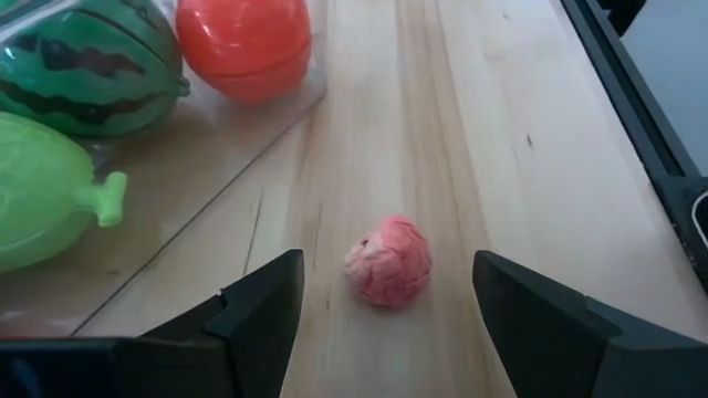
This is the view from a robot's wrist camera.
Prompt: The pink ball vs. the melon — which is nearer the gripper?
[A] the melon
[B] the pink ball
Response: [B] the pink ball

